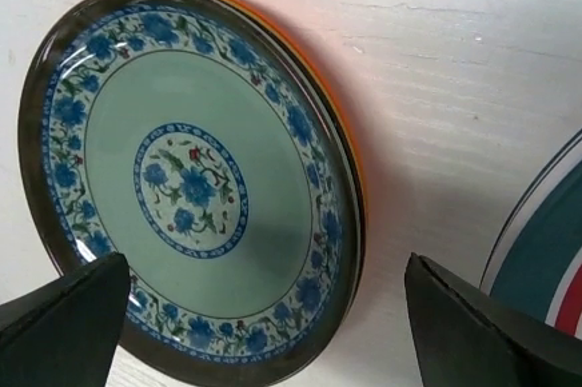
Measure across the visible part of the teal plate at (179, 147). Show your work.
Real span: about 14.7 cm
Opposite edges: (59, 22), (326, 343)
Span in the image = sqrt((326 - 59)^2 + (343 - 22)^2) = 418 px
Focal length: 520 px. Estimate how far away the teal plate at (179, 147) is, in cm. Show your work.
Depth = focal length * real span / span in the image = 520 * 14.7 / 418 = 18.3 cm
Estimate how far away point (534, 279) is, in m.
0.138
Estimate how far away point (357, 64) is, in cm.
16.7
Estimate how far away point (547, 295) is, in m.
0.141
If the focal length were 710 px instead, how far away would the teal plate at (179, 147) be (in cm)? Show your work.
Depth = focal length * real span / span in the image = 710 * 14.7 / 418 = 25.0 cm
